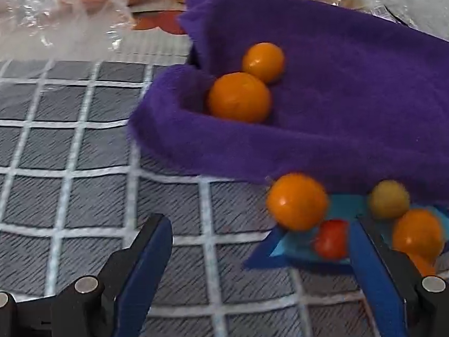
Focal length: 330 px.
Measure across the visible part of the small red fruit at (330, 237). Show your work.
Physical span: about 2.2 cm
Edge pixels: (329, 260), (331, 219)
Apparent span = sqrt((331 - 329)^2 + (260 - 219)^2) = 41 px
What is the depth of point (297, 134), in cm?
17.9
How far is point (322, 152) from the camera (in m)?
0.180
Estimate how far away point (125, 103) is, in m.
0.214
